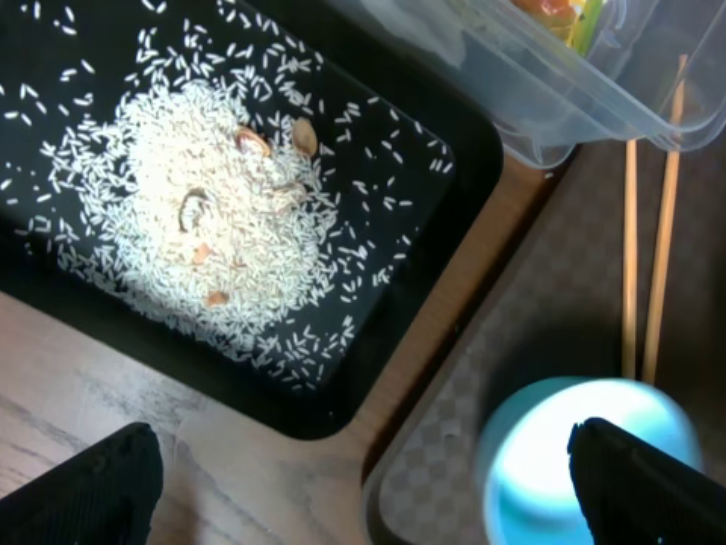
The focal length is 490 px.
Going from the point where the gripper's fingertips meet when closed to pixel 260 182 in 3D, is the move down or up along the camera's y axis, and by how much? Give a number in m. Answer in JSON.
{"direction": "up", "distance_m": 0.082}

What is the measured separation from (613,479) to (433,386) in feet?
0.705

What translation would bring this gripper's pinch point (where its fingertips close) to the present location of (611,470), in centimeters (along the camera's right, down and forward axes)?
(4.3, -0.1, -1.3)

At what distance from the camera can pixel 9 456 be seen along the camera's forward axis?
0.257 meters

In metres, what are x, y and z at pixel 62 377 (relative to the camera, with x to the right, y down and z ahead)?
(-0.159, 0.056, 0.257)

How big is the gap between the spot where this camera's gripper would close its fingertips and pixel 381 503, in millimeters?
229

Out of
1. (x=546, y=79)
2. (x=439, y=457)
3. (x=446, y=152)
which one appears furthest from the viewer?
(x=439, y=457)

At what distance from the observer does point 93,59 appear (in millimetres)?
241

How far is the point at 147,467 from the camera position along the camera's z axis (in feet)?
0.295

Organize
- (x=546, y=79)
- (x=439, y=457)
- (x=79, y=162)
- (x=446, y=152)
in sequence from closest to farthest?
(x=546, y=79) → (x=79, y=162) → (x=446, y=152) → (x=439, y=457)

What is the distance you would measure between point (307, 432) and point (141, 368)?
97mm

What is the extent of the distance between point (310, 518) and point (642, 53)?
0.326m

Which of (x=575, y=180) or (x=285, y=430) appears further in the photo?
(x=575, y=180)

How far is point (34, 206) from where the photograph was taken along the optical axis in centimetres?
24.3

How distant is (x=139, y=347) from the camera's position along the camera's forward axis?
9.72 inches

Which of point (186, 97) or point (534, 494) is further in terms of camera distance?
point (534, 494)

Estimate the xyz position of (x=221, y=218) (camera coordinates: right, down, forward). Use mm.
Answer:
(-75, -28, 260)

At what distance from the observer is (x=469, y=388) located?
11.76 inches

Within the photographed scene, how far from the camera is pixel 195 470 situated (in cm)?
27.7

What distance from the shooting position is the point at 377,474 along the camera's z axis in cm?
29.2

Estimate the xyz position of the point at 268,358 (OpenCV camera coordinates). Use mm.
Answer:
(-53, 48, 274)

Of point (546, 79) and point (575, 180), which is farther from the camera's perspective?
point (575, 180)

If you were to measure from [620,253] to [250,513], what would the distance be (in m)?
0.276

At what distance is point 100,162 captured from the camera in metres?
0.246

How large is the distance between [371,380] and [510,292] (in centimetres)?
10.3

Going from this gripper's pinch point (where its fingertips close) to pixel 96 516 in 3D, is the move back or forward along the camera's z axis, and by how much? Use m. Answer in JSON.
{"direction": "back", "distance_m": 0.022}

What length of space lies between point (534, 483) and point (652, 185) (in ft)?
0.663
